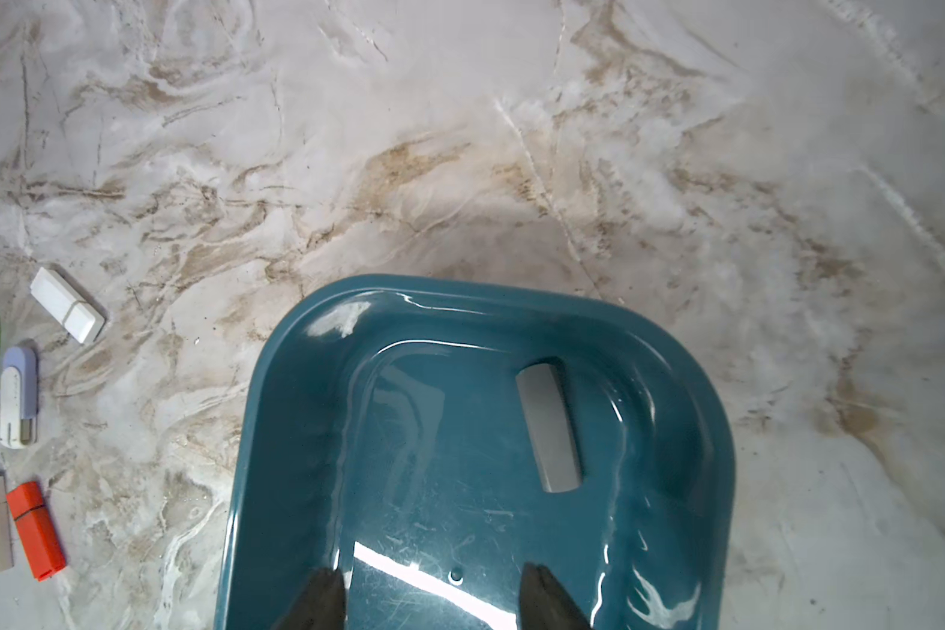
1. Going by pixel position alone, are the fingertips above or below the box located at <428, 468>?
Below.
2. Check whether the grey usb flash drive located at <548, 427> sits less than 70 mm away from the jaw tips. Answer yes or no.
No.
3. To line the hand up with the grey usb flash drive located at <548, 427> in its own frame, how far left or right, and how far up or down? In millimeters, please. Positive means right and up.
(50, -20)
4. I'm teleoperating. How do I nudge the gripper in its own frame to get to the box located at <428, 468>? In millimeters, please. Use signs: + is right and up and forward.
(-4, -46, 93)
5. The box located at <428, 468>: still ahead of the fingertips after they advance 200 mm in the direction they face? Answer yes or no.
No.
